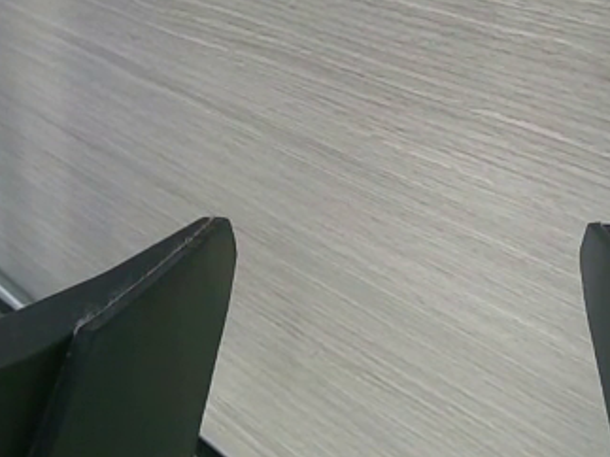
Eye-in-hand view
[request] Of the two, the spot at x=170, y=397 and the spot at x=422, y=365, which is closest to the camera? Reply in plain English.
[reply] Comparing the spot at x=170, y=397 with the spot at x=422, y=365, the nearer to the camera is the spot at x=170, y=397.
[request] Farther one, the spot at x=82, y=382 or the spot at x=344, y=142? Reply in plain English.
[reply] Measured from the camera, the farther of the spot at x=82, y=382 and the spot at x=344, y=142 is the spot at x=344, y=142.
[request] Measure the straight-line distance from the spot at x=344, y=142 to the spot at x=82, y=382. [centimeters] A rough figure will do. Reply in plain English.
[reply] The distance of the spot at x=344, y=142 from the spot at x=82, y=382 is about 27 centimeters.
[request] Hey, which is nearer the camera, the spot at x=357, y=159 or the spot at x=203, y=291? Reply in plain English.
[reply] Of the spot at x=357, y=159 and the spot at x=203, y=291, the lower depth value goes to the spot at x=203, y=291.
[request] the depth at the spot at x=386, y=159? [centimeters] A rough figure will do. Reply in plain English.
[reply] The estimated depth of the spot at x=386, y=159 from the camera is 34 centimeters.
